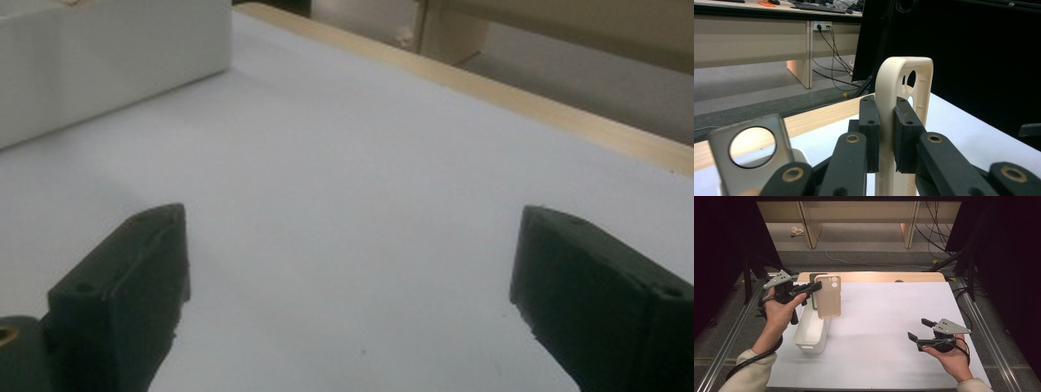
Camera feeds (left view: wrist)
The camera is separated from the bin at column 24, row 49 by 301 millimeters.
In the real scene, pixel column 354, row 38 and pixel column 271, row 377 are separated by 486 millimeters, point to point.
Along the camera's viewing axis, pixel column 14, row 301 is 226 millimeters out.
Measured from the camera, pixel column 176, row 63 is 399 millimeters away.
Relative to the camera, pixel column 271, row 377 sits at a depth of 207 millimeters.
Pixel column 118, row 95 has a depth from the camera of 370 millimeters.
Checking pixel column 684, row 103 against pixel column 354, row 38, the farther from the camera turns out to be pixel column 684, row 103.
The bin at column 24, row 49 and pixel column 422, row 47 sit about 1783 millimeters from each other.
